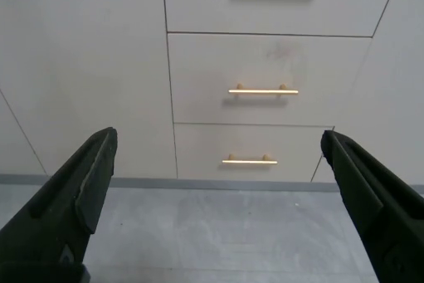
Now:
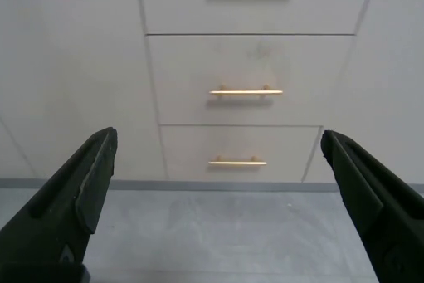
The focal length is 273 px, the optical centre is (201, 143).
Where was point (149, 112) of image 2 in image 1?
[164, 109]
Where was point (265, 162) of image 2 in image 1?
[276, 161]
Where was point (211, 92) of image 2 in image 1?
[228, 91]
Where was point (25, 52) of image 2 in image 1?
[43, 46]
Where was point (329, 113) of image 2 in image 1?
[342, 114]
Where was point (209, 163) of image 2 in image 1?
[221, 162]
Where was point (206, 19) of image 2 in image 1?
[228, 18]
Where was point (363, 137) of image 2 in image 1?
[373, 138]
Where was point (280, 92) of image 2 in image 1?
[296, 92]
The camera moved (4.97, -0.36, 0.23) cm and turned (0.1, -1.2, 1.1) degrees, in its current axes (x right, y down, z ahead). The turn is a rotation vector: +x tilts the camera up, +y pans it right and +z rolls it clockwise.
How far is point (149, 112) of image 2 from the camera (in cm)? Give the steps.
Match in image 1: (164, 109)
Lens distortion: small
Without the rotation = (164, 109) rotated by (-0.1, 1.2, -1.1) degrees = (169, 110)
Parallax in x = 169 - 149 = 20 px
Pixels from centre = 169 - 201 = -32 px
Depth = (focal length * move right - pixels from centre * move ahead) / parallax = (273 * 4.97 - (-32) * 0.23) / 20 = (1356.81 - (-7.36)) / 20 = 1364.17 / 20 = 68.2 cm
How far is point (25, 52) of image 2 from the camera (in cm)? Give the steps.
Match in image 1: (43, 46)
Lens distortion: small
Without the rotation = (43, 46) rotated by (-0.1, 1.2, -1.1) degrees = (49, 51)
Parallax in x = 49 - 25 = 24 px
Pixels from centre = 49 - 201 = -152 px
Depth = (focal length * move right - pixels from centre * move ahead) / parallax = (273 * 4.97 - (-152) * 0.23) / 24 = (1356.81 - (-34.96)) / 24 = 1391.77 / 24 = 58.0 cm
